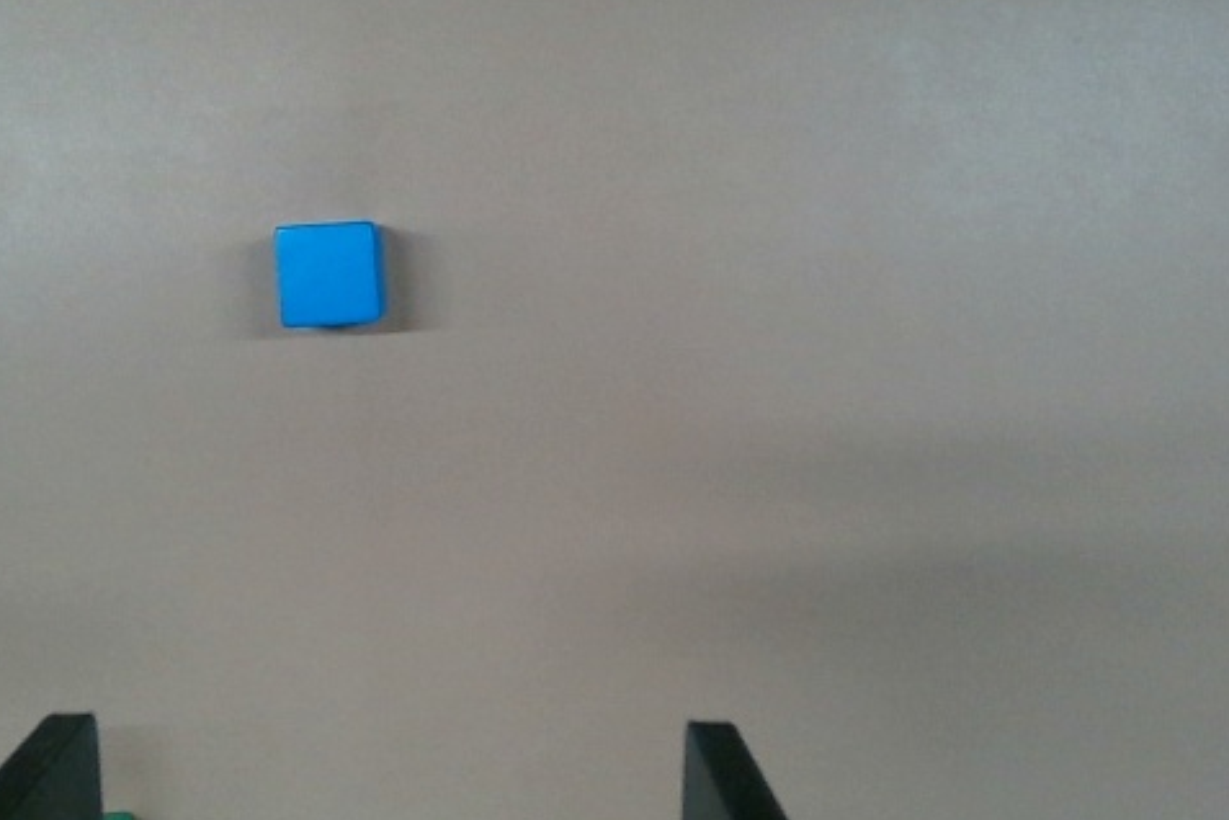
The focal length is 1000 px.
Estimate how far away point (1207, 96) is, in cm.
51.8
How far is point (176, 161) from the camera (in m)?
0.53
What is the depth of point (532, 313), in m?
0.54
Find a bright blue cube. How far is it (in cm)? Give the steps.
Position in the image: (333, 287)
Endpoints: (326, 222), (333, 325)
Size in the image = sqrt((333 - 326)**2 + (325 - 222)**2) = 103 px
Actual size ~ 5.0 cm
Depth = focal length * actual size / size in the image = 1000 * 5.0 / 103 = 48.5 cm
